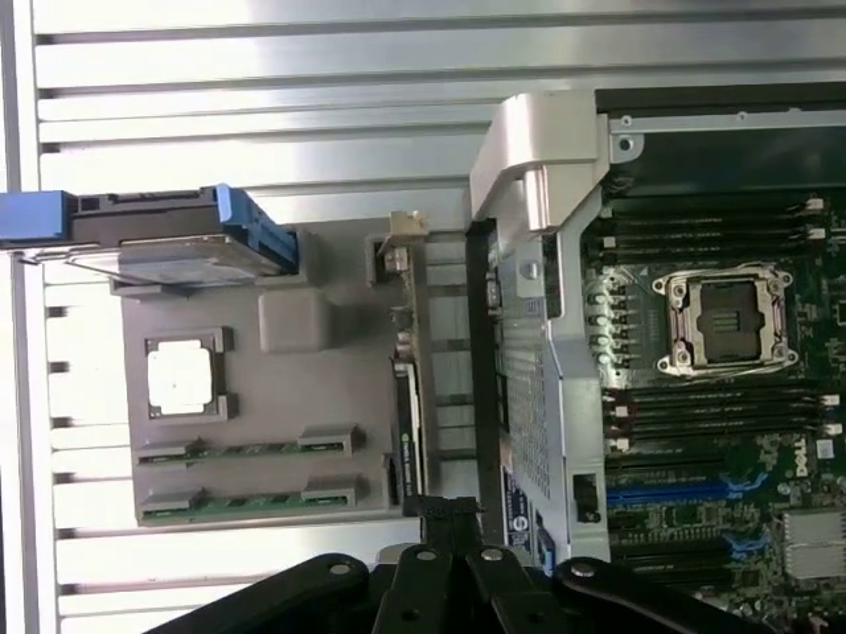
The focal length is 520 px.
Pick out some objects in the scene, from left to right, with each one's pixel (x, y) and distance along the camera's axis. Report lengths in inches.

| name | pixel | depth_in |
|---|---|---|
| green RAM module | [193, 452] | 13.9 |
| green RAM module | [204, 507] | 13.8 |
| blue black hard drive | [218, 235] | 8.9 |
| gray parts tray | [306, 358] | 14.5 |
| green computer motherboard | [717, 324] | 14.3 |

